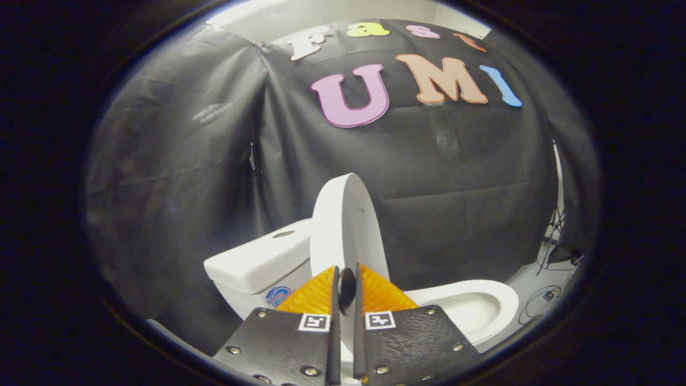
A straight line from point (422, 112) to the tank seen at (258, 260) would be 71 cm long.
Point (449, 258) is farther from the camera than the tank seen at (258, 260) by 40 cm.
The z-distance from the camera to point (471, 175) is 53 cm.
